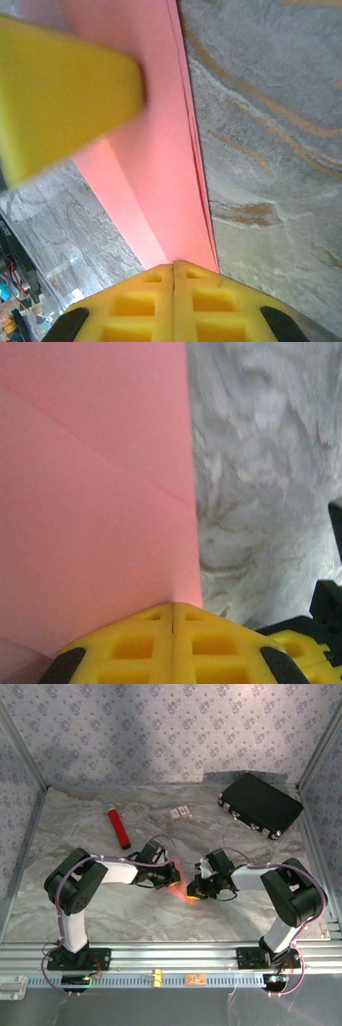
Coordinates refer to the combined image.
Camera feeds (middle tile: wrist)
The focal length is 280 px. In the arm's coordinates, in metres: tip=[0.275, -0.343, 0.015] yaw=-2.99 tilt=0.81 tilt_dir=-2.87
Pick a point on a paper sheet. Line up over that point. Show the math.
Paper sheet: at (64, 484)
Spot straight below the gripper: (166, 615)
Offset right in the picture ≈ -0.031 m
Offset up in the picture ≈ 0.051 m
Picture right, in the arm's axes = (cos(yaw), sin(yaw)) = (cos(-2.99), sin(-2.99)) = (-0.989, -0.151)
Picture up, in the arm's axes = (-sin(yaw), cos(yaw)) = (0.151, -0.989)
Move = offset right · picture right + offset up · picture up = -0.031 · (-0.989, -0.151) + 0.051 · (0.151, -0.989) = (0.038, -0.046) m
Goal = tip + move = (0.275, -0.343) + (0.038, -0.046) = (0.313, -0.389) m
Distance to move = √(0.038² + (-0.046)²) = 0.060 m
Already lined up (within 0.02 m)? 0.060 ≥ 0.02, so no
